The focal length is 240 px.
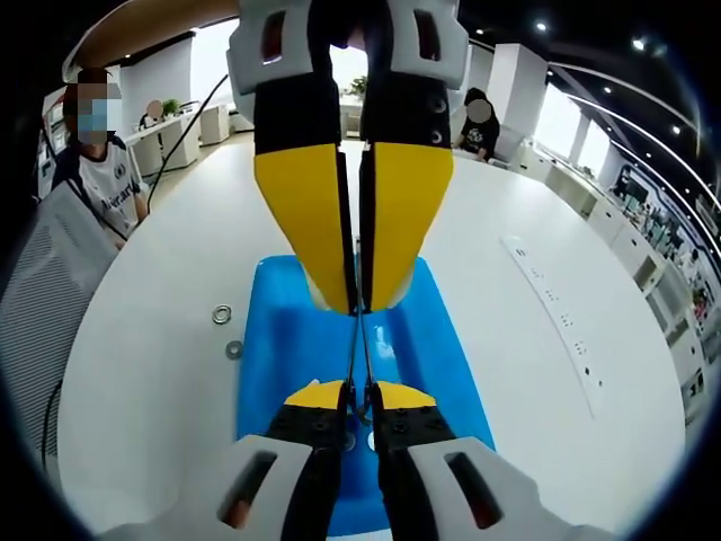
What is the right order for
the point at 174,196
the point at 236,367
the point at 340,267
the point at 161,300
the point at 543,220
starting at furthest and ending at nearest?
the point at 543,220
the point at 174,196
the point at 161,300
the point at 236,367
the point at 340,267

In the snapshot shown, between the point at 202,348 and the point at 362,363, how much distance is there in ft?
0.42

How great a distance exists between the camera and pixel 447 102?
0.05 meters

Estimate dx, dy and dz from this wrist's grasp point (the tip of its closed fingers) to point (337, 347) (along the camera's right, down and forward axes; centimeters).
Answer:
(-2.3, -0.8, 4.6)

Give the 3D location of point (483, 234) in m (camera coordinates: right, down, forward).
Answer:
(0.180, -0.060, 0.319)

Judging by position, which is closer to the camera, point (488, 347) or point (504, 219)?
point (488, 347)

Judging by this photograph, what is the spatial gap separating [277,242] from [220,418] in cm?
18.8

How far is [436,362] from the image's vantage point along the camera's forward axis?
5.60 inches

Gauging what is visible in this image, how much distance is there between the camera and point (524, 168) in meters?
2.47

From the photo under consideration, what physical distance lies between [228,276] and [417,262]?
176 millimetres

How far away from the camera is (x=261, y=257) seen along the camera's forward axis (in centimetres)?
23.2

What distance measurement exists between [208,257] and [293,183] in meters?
0.23

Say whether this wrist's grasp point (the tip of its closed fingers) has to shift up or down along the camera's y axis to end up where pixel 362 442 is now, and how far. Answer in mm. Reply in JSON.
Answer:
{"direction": "down", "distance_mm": 43}

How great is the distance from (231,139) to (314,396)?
4437 mm

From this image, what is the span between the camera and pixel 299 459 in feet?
0.17

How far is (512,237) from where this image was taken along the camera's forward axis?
13.00 inches

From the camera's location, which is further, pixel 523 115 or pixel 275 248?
pixel 523 115

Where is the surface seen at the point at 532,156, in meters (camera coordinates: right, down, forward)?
(2.178, -1.540, 2.205)

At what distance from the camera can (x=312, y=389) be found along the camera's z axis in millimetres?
92

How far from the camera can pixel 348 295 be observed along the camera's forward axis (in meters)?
0.07

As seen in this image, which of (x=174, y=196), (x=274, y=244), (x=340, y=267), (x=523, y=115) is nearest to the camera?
(x=340, y=267)

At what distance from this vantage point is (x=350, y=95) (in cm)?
227.7

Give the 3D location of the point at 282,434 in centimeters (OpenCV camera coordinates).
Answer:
(-2.6, 5.1, 6.1)

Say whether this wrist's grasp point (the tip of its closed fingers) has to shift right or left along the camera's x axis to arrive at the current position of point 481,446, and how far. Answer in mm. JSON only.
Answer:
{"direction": "right", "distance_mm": 32}

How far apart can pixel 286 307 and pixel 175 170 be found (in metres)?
3.52

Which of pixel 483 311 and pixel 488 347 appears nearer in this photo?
pixel 488 347

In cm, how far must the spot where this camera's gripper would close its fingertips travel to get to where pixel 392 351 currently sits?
5.3
